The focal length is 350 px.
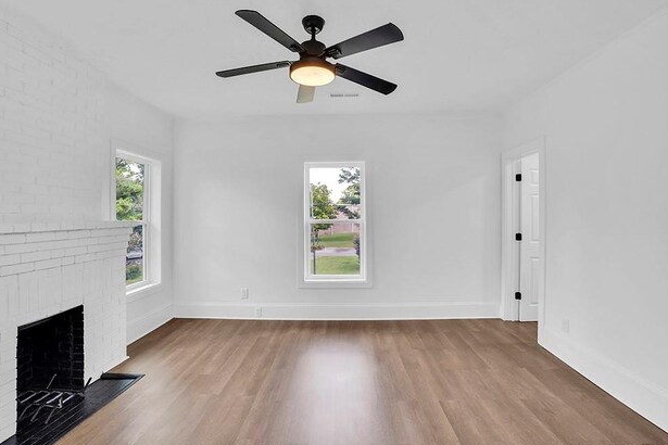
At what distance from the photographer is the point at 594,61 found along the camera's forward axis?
282cm

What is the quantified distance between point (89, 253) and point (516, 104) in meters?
4.65

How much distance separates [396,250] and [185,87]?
3.07 metres

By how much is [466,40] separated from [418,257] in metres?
2.64

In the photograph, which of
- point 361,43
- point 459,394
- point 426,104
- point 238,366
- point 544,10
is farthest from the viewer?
point 426,104

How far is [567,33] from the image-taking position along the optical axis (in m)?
2.50

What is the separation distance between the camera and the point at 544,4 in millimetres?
2164

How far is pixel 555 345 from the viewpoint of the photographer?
10.9ft

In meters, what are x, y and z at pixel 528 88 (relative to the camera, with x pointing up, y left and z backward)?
(1.40, -2.03, -3.60)

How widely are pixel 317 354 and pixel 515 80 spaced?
10.9ft

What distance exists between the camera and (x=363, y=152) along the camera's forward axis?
4544 mm

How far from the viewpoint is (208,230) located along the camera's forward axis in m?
4.59

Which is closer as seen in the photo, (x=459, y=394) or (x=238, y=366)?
(x=459, y=394)

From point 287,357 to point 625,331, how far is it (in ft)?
9.01

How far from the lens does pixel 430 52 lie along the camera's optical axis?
2815 millimetres

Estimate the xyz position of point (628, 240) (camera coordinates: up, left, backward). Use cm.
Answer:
(-13, -214, -251)

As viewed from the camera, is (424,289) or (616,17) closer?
(616,17)

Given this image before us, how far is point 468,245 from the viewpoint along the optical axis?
4.51 m

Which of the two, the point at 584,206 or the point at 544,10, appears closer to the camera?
the point at 544,10

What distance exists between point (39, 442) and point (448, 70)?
4032mm

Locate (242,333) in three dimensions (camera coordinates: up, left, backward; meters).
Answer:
(-1.29, 1.05, -4.01)

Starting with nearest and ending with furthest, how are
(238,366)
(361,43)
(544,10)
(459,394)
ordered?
(361,43) → (544,10) → (459,394) → (238,366)

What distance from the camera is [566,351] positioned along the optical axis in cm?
316
